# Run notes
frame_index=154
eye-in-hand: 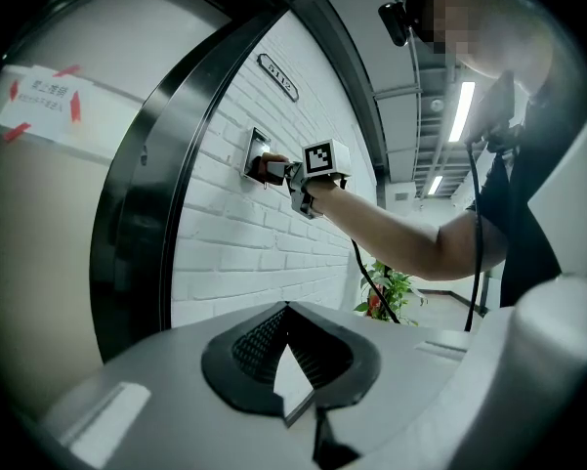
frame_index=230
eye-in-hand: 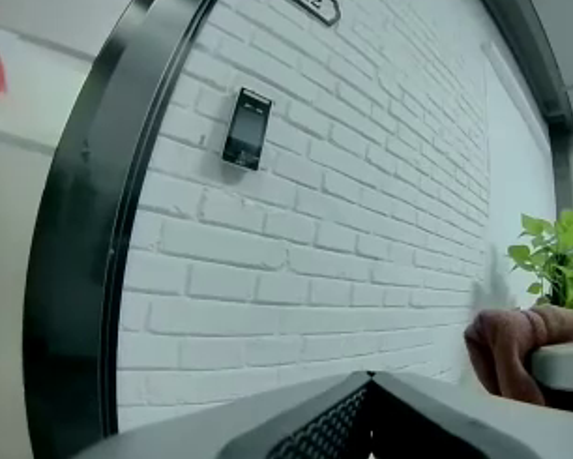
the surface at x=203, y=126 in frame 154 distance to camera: 9.6 in.
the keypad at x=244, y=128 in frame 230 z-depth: 21.2 in.
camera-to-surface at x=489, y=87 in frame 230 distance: 53.7 in.
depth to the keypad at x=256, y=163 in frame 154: 14.4 in.
